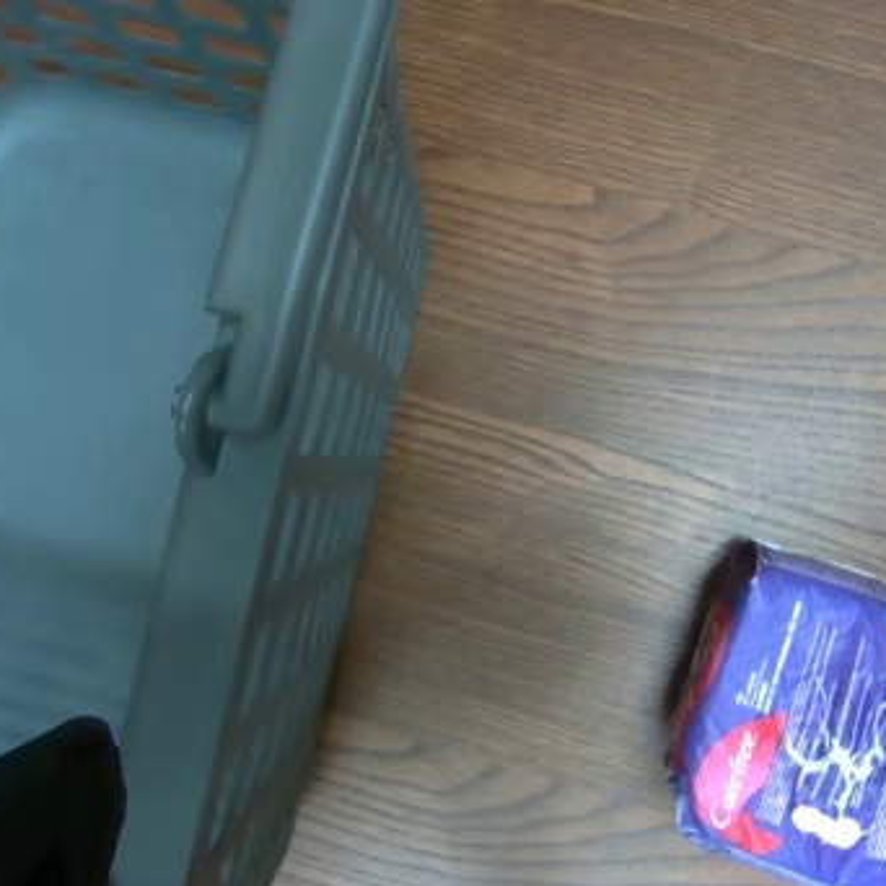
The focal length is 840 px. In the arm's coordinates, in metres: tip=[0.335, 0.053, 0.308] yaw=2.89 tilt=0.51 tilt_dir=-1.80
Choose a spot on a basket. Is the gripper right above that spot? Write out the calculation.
Basket: pixel (34, 177)
Where the gripper would land: (552, 571)
Error right in the picture ≈ -0.261 m
Error up in the picture ≈ 0.194 m
Picture right, in the arm's axes = (cos(yaw), sin(yaw)) = (cos(2.89), sin(2.89)) = (-0.969, 0.249)
Picture up, in the arm's axes = (-sin(yaw), cos(yaw)) = (-0.249, -0.969)
Move = error right × picture right + error up × picture up = -0.261 × (-0.969, 0.249) + 0.194 × (-0.249, -0.969) = (0.205, -0.253) m
Target = tip + move = (0.335, 0.053) + (0.205, -0.253) = (0.540, -0.200) m
Length of the move = √(0.205² + (-0.253)²) = 0.326 m
Lined up (within 0.02 m)? 0.326 ≥ 0.02, so no
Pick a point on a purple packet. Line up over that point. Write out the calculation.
Purple packet: pixel (851, 674)
Where the gripper would land: (552, 571)
Error right in the picture ≈ 0.124 m
Error up in the picture ≈ -0.037 m
Picture right, in the arm's axes = (cos(yaw), sin(yaw)) = (cos(2.89), sin(2.89)) = (-0.969, 0.249)
Picture up, in the arm's axes = (-sin(yaw), cos(yaw)) = (-0.249, -0.969)
Move = error right × picture right + error up × picture up = 0.124 × (-0.969, 0.249) + (-0.037) × (-0.249, -0.969) = (-0.111, 0.067) m
Target = tip + move = (0.335, 0.053) + (-0.111, 0.067) = (0.224, 0.120) m
Length of the move = √((-0.111)² + 0.067²) = 0.130 m
Lined up already (within 0.02 m)? 0.130 ≥ 0.02, so no
